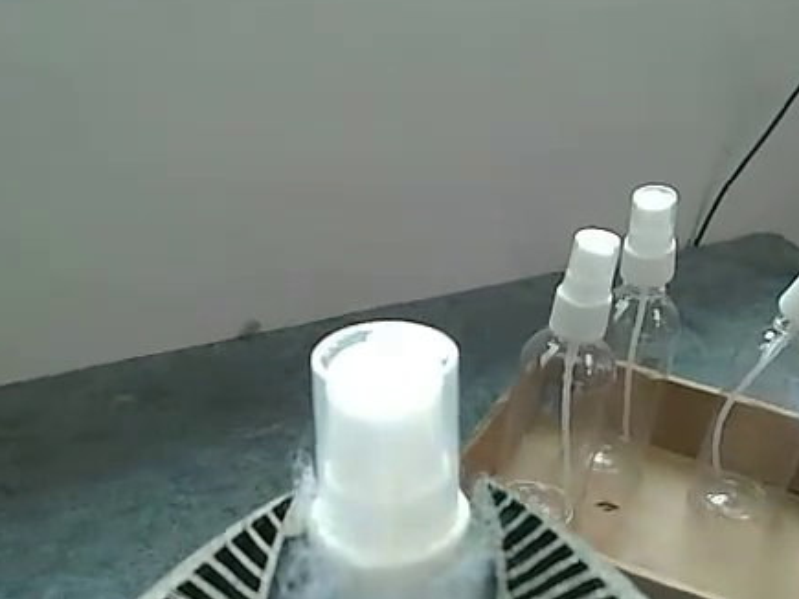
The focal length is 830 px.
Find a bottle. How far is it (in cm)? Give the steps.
Position in the image: (566, 381)
Endpoints: (520, 360), (614, 383)
Apparent size = √((614 − 520)² + (383 − 360)²) = 97 px
True size ≈ 4.1 cm
Depth = focal length × true size / apparent size = 830 × 4.1 / 97 = 35.1 cm
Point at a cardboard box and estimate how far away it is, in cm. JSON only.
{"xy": [787, 588], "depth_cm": 36.2}
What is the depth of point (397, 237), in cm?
53.7
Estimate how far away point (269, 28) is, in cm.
43.0
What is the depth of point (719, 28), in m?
0.576
